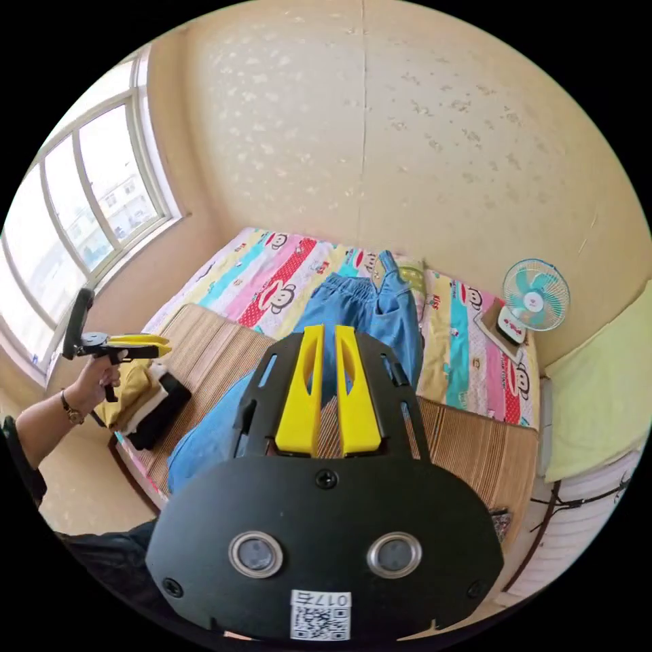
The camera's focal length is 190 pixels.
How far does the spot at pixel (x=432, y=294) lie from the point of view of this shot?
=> 35.9 inches.
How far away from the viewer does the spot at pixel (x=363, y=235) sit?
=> 40.6 inches.
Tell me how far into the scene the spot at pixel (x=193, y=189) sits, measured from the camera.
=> 39.8 inches.
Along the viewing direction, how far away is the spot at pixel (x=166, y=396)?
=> 20.7 inches.
